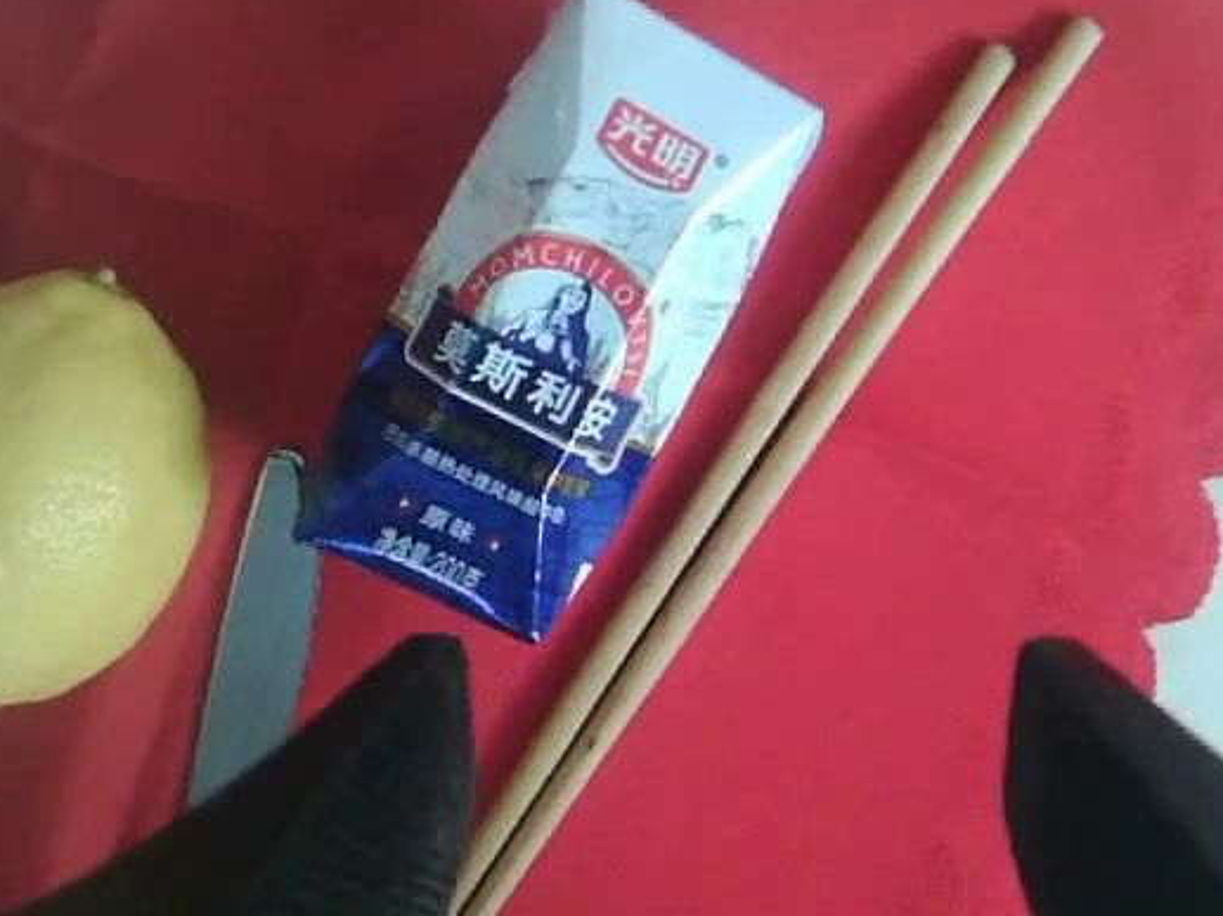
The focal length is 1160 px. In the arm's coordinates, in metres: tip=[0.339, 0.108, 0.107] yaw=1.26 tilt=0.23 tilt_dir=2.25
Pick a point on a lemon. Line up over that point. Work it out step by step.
Lemon: pixel (95, 448)
Going straight down, the gripper lands at: (661, 466)
Error right in the picture ≈ -0.092 m
Error up in the picture ≈ 0.014 m
Picture right, in the arm's axes = (cos(yaw), sin(yaw)) = (cos(1.26), sin(1.26)) = (0.306, 0.952)
Picture up, in the arm's axes = (-sin(yaw), cos(yaw)) = (-0.952, 0.306)
Move = error right × picture right + error up × picture up = -0.092 × (0.306, 0.952) + 0.014 × (-0.952, 0.306) = (-0.041, -0.083) m
New position = tip + move = (0.339, 0.108) + (-0.041, -0.083) = (0.298, 0.025) m
Distance to move = √((-0.041)² + (-0.083)²) = 0.093 m
Lined up to begin with (within 0.02 m)? 0.093 ≥ 0.02, so no
